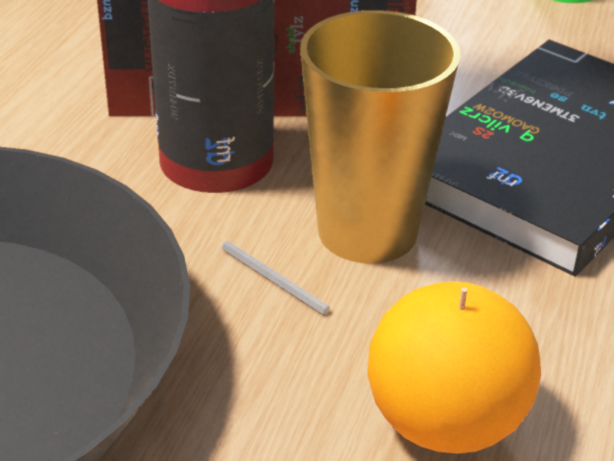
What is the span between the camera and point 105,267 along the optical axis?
58.1 cm

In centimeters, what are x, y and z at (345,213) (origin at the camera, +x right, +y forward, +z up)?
(1.9, 58.4, 0.8)

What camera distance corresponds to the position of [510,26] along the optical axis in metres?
0.802

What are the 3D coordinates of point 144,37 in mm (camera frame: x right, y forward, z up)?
(-93, 671, 110)

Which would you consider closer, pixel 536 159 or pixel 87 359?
pixel 87 359

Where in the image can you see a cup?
[374, 127]

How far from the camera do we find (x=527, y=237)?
2.002 feet

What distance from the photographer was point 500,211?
2.013 ft

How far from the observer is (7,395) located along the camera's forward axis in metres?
0.523

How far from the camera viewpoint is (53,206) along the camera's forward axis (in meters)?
0.596

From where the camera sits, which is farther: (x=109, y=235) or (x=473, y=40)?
(x=473, y=40)

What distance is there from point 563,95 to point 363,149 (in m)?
0.196

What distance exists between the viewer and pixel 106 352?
0.545 metres

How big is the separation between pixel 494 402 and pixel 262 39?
0.777 ft

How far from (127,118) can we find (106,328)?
18.6 centimetres

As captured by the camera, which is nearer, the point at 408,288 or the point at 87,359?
the point at 87,359

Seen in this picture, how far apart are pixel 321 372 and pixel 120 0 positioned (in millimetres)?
251

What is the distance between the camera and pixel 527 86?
2.303 feet
